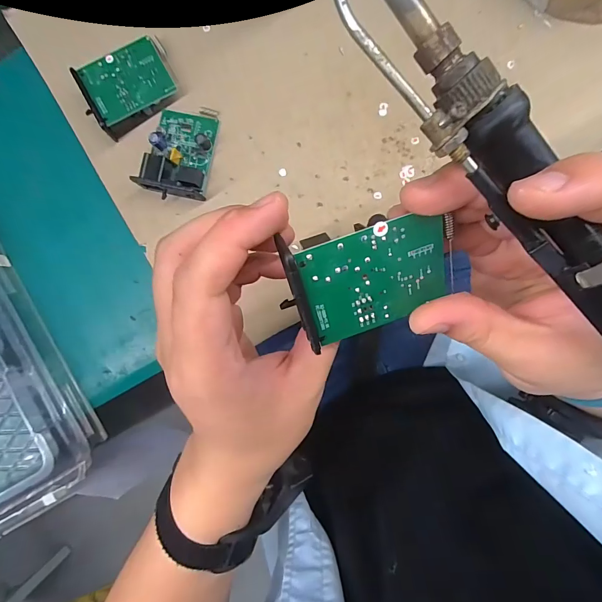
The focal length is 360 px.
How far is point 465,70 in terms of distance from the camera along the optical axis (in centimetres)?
11.2

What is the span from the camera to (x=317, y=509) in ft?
0.979

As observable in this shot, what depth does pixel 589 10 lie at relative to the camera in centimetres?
25.6

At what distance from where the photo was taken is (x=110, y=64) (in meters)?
0.282

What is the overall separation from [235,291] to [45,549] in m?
1.466

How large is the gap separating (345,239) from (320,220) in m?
0.154

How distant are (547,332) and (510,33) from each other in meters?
0.245

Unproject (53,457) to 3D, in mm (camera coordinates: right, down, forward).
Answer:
(-193, 122, 282)

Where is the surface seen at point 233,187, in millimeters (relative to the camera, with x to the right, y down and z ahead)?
(-55, -93, 296)

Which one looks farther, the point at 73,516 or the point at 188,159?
the point at 73,516

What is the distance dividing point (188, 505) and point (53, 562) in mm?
1320

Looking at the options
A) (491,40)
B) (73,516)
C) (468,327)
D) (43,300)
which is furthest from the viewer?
(73,516)

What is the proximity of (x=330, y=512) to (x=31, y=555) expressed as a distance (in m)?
1.364

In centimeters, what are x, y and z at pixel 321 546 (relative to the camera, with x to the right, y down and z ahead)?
(1.4, 17.3, 25.4)

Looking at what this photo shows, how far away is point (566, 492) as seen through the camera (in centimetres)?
19.2

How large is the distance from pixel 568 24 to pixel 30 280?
473 millimetres

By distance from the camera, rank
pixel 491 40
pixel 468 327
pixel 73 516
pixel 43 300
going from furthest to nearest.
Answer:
pixel 73 516 → pixel 43 300 → pixel 491 40 → pixel 468 327

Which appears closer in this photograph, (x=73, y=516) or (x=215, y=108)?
(x=215, y=108)

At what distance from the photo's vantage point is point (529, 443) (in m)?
0.221

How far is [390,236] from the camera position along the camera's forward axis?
146mm

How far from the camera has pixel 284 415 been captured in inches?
6.98

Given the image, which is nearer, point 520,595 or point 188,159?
point 520,595

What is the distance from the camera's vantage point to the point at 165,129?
294 millimetres
